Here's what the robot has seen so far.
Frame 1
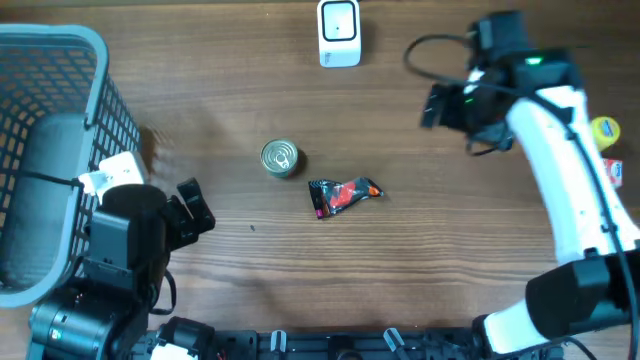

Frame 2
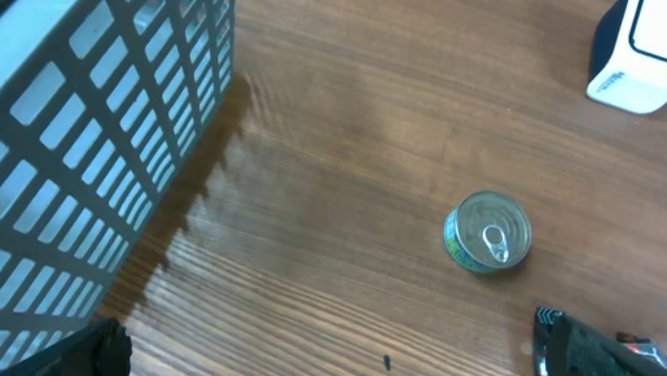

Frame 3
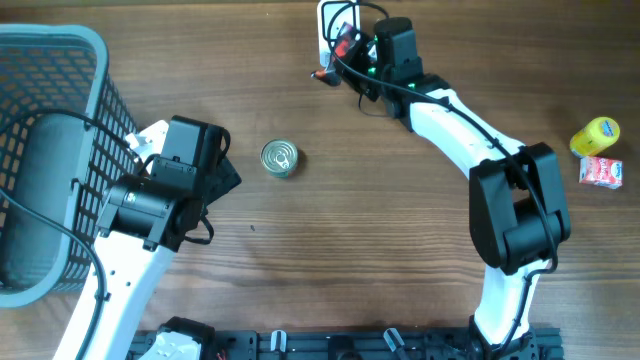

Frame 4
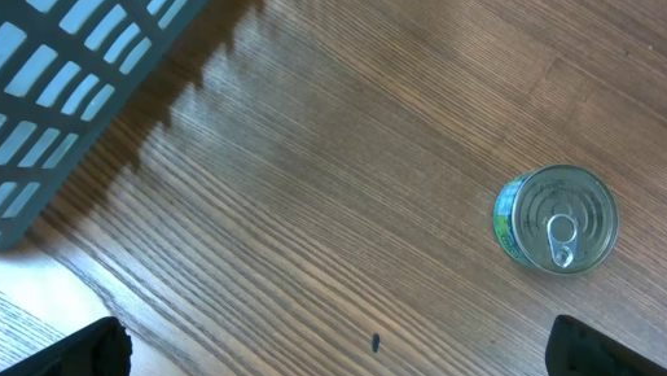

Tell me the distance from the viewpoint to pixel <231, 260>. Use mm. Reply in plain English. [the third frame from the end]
The camera depth at pixel <231, 260> is 384 mm.
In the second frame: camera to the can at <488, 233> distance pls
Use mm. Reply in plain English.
The can at <488, 233> lies at roughly 388 mm from the camera.
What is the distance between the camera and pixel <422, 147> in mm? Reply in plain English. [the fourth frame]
The camera is separated from pixel <422, 147> by 313 mm.
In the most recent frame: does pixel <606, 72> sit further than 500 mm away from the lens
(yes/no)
No
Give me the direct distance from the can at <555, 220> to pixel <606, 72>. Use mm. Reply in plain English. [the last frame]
The 3D distance between the can at <555, 220> and pixel <606, 72> comes to 135 mm.
